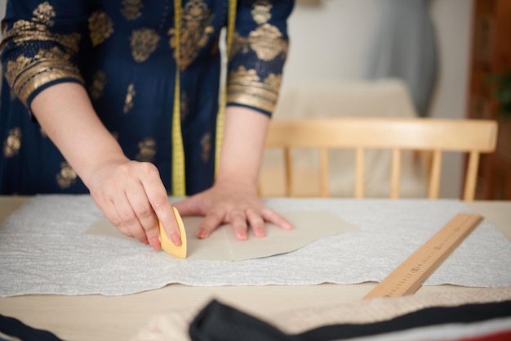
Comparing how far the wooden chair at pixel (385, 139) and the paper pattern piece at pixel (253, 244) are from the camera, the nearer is the paper pattern piece.
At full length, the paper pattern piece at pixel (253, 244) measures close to 0.40 meters.
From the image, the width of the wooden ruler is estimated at 0.04 meters.
